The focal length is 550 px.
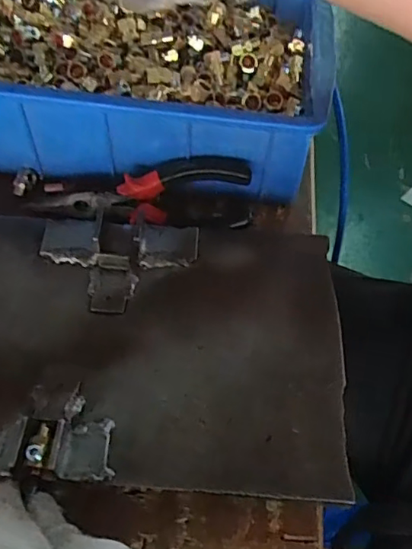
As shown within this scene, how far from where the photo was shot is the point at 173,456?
0.289 metres

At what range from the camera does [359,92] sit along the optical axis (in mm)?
1467

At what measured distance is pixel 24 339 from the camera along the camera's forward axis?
322 millimetres

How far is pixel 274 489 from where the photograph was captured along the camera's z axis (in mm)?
280

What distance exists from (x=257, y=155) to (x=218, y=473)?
0.210 meters

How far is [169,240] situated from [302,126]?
11.2 centimetres

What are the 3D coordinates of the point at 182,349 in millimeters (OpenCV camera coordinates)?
(-14, 45, 327)

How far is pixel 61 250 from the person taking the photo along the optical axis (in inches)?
14.16

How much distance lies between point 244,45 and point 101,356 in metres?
0.254

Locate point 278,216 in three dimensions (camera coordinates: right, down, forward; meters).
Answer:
(0.055, -0.043, 0.415)

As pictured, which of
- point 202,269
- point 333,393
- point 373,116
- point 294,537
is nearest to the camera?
point 294,537

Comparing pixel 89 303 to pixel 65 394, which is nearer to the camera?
pixel 65 394

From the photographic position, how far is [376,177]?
145.9 centimetres

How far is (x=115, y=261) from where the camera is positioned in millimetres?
351

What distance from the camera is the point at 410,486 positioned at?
0.423m

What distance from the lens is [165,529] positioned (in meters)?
0.282

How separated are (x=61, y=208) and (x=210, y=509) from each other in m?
0.225

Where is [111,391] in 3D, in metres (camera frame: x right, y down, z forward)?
(-0.054, 0.066, 0.309)

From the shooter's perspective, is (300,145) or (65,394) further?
(300,145)

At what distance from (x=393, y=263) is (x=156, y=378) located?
113.6 cm

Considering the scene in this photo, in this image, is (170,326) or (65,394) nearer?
(65,394)

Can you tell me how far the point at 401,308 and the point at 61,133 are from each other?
314mm

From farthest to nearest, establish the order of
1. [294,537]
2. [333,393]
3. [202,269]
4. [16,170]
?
1. [16,170]
2. [202,269]
3. [333,393]
4. [294,537]
